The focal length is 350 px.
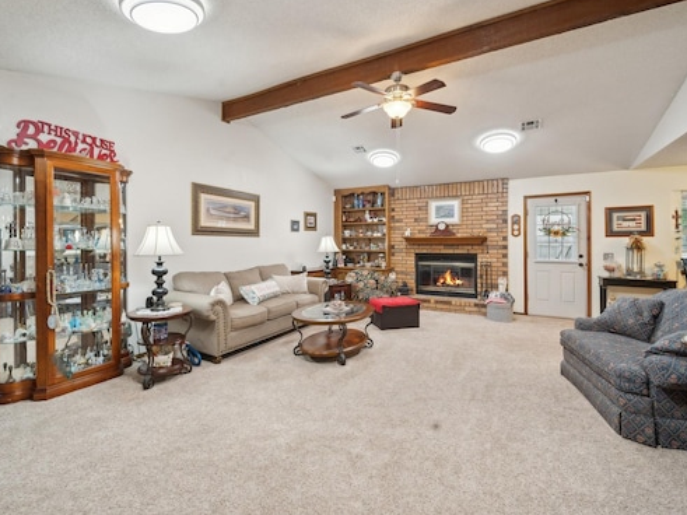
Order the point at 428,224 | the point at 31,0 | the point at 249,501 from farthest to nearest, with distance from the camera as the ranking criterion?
the point at 428,224 > the point at 31,0 > the point at 249,501

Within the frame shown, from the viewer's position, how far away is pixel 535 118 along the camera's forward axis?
446 cm

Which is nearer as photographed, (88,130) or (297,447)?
(297,447)

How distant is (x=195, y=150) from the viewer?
14.5 feet

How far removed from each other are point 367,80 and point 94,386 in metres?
3.85

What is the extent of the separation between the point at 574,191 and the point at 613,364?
438 cm

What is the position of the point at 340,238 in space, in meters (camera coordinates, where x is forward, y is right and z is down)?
(7.54, -0.07, -0.41)

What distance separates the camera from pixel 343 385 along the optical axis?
3026 millimetres

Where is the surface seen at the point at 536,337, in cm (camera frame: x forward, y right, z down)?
(456, 251, 105)

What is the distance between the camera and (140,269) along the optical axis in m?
3.84

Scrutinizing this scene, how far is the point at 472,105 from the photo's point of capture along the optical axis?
4.31 meters

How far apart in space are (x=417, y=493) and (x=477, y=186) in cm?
572

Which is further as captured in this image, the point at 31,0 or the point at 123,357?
the point at 123,357

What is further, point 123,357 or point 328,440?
point 123,357

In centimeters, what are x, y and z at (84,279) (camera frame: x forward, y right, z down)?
(315, -241, 20)

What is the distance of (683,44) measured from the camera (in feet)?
10.5

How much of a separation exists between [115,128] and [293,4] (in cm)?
243

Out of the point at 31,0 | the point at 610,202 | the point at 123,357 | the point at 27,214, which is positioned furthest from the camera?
the point at 610,202

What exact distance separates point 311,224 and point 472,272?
3208 mm

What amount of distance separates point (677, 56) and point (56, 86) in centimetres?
585

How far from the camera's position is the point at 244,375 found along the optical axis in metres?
3.26

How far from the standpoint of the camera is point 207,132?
180 inches

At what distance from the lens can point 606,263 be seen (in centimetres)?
551
